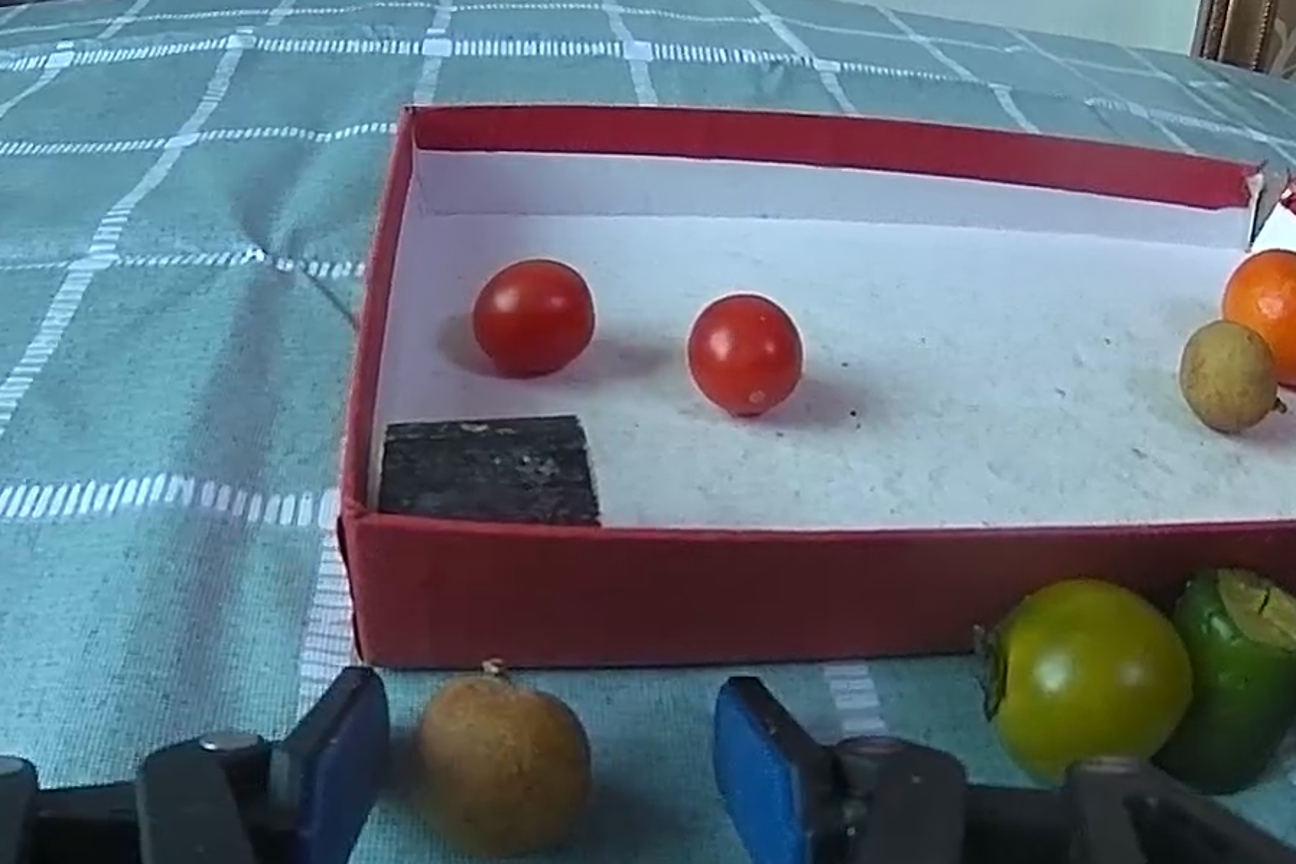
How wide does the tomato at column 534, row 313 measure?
about 2.8 cm
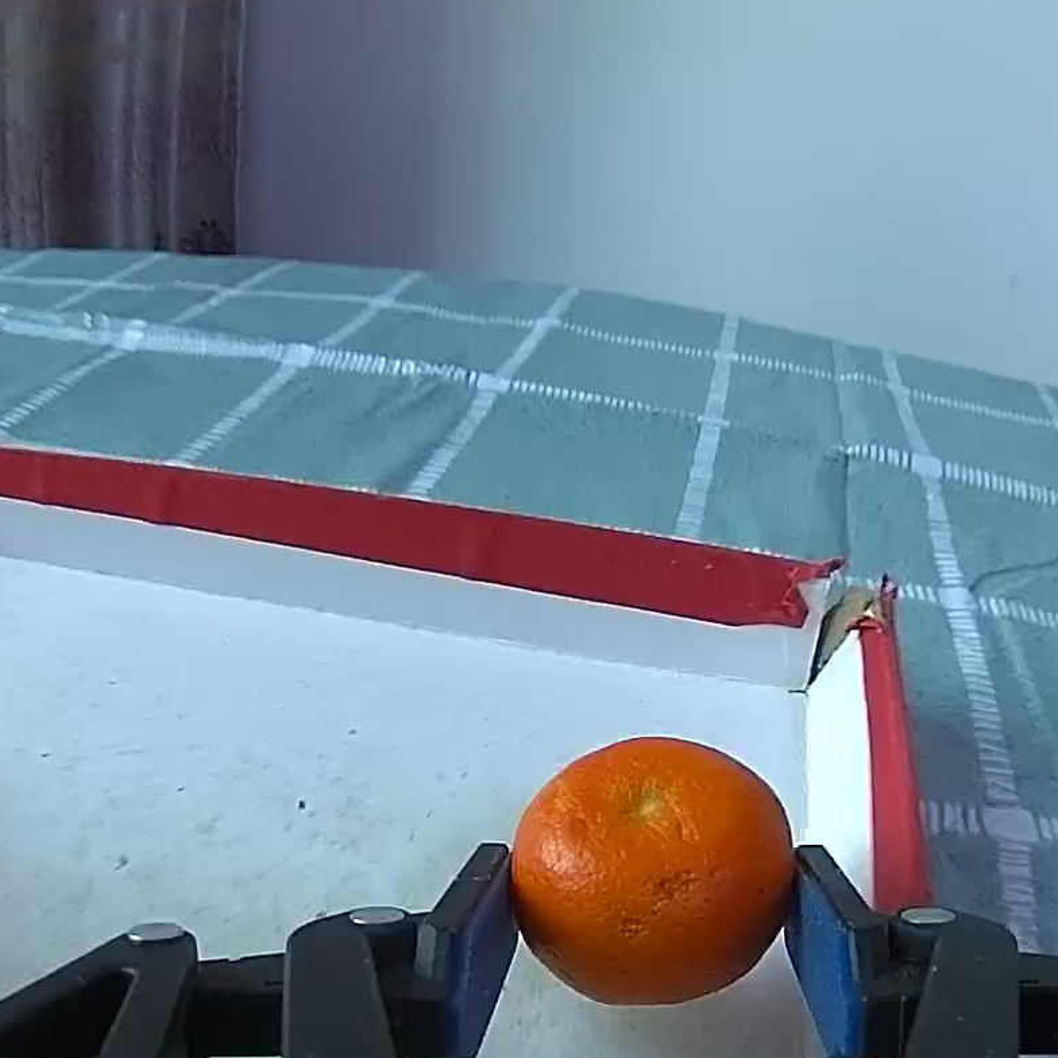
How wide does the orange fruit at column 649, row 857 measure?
about 3.7 cm
